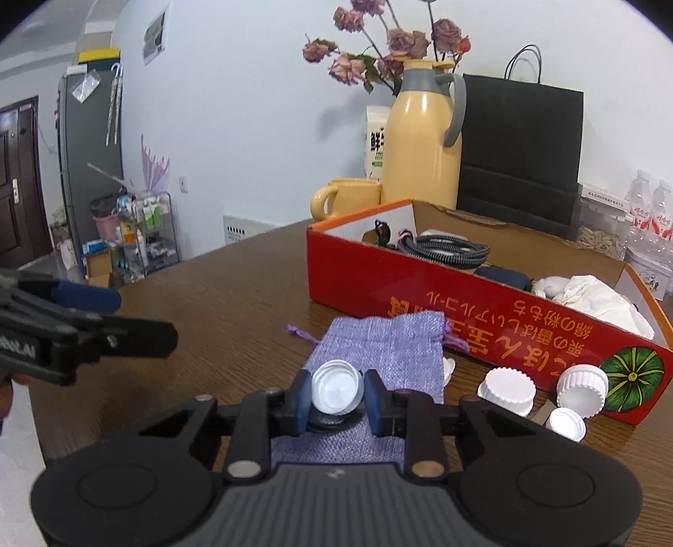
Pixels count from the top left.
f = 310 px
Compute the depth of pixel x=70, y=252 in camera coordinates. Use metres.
1.805m.

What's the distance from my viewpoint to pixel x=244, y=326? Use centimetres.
26.5cm.

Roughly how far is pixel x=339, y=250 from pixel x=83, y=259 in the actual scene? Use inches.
92.2in.

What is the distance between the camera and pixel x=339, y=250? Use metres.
0.254m.

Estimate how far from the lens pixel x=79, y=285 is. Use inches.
6.7in.

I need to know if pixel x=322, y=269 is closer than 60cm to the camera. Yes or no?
Yes.

